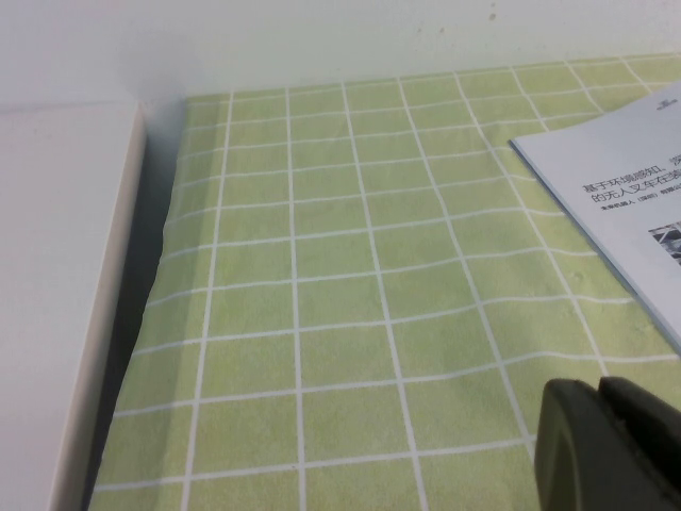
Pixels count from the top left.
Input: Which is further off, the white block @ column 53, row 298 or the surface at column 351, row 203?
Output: The surface at column 351, row 203
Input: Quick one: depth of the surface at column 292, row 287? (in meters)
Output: 0.386 m
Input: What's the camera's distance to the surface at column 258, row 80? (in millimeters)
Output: 604 mm
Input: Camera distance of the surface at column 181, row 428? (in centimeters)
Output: 31.0 cm
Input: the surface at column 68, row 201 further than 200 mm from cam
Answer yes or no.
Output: Yes
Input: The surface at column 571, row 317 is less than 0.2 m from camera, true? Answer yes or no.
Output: No
